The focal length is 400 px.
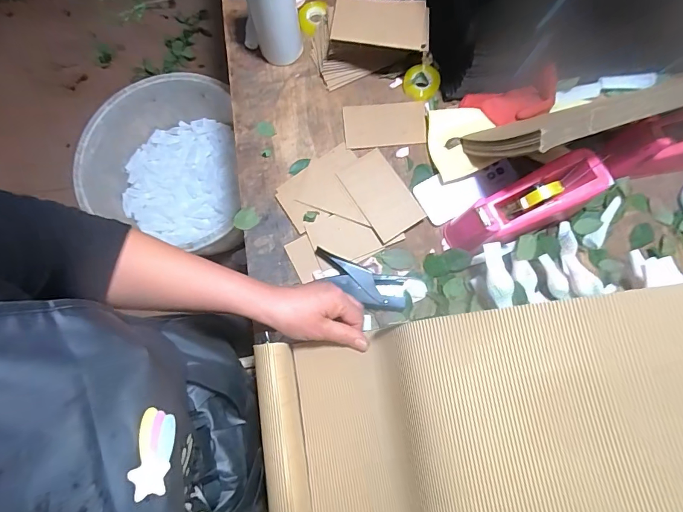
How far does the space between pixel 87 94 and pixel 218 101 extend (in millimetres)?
835

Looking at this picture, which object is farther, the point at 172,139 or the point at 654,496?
the point at 172,139

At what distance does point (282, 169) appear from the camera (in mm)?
643

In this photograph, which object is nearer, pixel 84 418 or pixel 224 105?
pixel 84 418

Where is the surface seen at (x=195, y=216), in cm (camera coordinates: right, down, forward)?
(-46.1, -12.5, 125.3)

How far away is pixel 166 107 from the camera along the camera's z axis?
1.24 meters

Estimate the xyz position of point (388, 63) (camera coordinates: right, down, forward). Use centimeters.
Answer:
(7.7, -31.9, 65.7)

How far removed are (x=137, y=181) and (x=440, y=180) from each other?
1.06 metres

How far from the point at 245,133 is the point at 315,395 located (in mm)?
431

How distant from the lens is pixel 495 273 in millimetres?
523

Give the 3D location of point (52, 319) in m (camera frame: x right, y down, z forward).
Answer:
(-0.171, 0.037, 0.235)

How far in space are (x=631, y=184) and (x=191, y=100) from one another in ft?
3.81

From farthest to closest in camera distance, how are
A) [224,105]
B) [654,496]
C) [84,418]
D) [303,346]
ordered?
[224,105]
[303,346]
[654,496]
[84,418]

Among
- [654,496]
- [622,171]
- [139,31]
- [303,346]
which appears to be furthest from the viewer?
[139,31]

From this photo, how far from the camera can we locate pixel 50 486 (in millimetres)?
198

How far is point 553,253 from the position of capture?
0.58m

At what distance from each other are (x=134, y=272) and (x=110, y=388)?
17.8 cm

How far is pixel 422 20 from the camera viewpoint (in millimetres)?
607

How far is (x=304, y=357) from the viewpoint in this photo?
485 millimetres

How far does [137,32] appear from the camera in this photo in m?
1.62

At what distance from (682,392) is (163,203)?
1.30 m

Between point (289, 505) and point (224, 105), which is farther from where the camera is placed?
point (224, 105)

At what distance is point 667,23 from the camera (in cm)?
52.2
